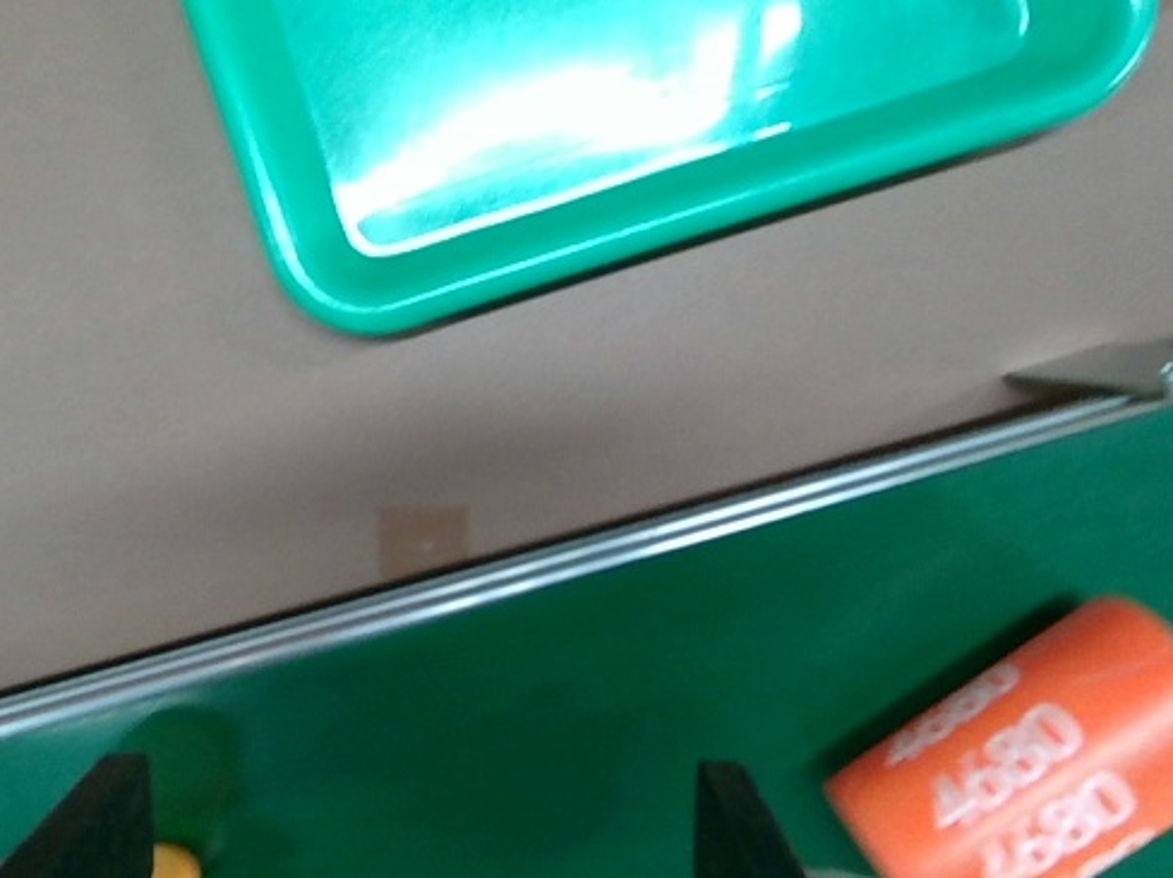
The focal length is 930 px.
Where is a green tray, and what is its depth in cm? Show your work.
Location: (512, 82)
Endpoints: (219, 100), (1099, 100)
Span in pixels = 1099 - 219 = 880 px
Actual span ≈ 24.2 cm
Distance from the camera = focal length × actual span / span in pixels = 930 × 24.2 / 880 = 25.6 cm
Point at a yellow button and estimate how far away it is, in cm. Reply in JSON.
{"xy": [176, 869], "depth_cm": 23.4}
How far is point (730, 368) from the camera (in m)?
0.290
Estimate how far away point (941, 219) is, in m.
0.282
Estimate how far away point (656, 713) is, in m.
0.232
